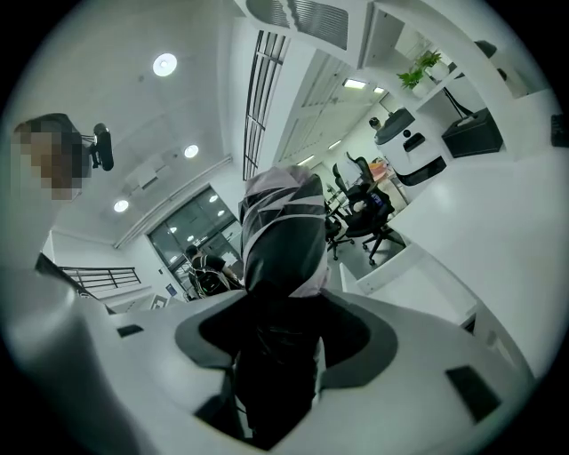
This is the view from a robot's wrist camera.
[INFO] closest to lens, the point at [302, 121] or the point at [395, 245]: the point at [395, 245]
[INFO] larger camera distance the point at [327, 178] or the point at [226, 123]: the point at [327, 178]
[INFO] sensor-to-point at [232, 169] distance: 5.18 m
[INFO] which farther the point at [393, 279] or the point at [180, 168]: the point at [180, 168]
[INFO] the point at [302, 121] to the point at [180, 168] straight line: 4.36 m
